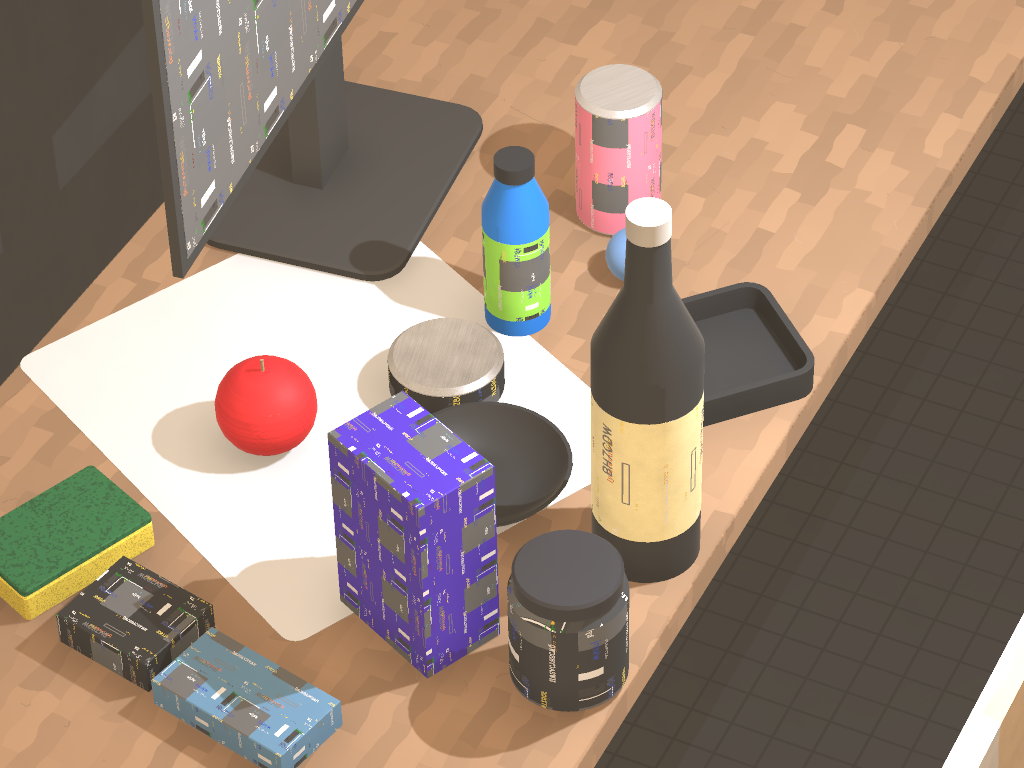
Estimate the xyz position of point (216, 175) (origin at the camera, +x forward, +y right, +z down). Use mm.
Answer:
(2417, -209, -147)

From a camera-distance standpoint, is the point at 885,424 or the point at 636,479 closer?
the point at 636,479

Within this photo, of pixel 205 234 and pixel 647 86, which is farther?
pixel 647 86

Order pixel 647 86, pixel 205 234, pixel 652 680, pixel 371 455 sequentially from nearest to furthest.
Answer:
pixel 371 455 < pixel 205 234 < pixel 647 86 < pixel 652 680

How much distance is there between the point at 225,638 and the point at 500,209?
0.395 metres

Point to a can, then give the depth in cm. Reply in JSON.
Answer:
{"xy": [616, 143], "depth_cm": 257.2}

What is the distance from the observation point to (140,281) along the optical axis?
8.565 feet

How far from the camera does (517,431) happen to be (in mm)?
2457

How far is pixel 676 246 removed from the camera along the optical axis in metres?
2.628

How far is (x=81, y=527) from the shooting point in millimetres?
2372

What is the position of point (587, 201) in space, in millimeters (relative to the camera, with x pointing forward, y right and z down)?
(2624, 58, -140)

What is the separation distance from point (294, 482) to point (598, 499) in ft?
0.788

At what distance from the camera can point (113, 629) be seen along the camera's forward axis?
2.303 m

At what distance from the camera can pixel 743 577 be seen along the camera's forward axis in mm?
3628

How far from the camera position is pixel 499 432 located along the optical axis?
246.1 cm

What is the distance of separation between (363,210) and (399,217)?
1.17 inches

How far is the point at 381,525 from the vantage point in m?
2.247

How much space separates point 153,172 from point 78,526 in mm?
844

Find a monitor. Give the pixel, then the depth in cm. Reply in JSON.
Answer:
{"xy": [324, 161], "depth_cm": 266.1}
